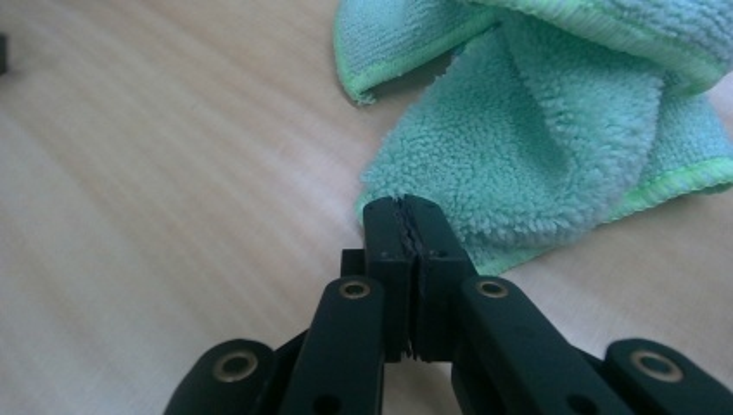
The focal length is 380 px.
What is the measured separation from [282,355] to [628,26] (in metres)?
0.09

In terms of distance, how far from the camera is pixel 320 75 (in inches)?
5.84

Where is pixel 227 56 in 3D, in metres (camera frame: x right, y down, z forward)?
(-0.059, -0.064, 0.158)

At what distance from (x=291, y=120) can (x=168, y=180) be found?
49 millimetres

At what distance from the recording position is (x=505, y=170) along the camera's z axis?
9.2 centimetres

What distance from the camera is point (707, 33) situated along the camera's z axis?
0.249 ft

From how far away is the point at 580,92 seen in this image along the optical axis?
3.34 inches

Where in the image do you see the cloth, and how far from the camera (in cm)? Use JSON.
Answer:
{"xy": [554, 156], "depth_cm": 8.8}

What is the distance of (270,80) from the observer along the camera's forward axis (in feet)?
0.49

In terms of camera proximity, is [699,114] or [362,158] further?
[362,158]

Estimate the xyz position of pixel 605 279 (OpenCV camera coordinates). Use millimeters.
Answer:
(67, 20, 104)

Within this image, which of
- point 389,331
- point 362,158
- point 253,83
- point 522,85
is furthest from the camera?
point 253,83

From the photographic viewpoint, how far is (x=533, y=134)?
3.62 inches

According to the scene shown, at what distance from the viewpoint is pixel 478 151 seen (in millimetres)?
96

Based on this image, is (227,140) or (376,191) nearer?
(376,191)

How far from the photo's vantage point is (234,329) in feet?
0.35

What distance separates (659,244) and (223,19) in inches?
7.38

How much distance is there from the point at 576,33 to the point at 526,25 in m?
0.01
